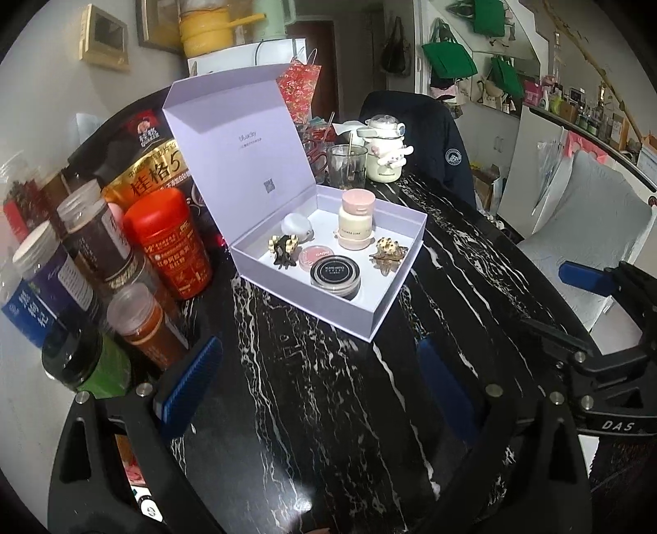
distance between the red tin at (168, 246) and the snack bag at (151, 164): 5.4 inches
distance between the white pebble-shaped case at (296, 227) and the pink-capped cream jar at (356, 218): 3.9 inches
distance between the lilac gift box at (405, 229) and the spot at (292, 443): 14.6 inches
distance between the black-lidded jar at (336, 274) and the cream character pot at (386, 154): 13.9 inches
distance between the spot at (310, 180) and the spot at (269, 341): 12.1 inches
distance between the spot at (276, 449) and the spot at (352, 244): 12.2 inches
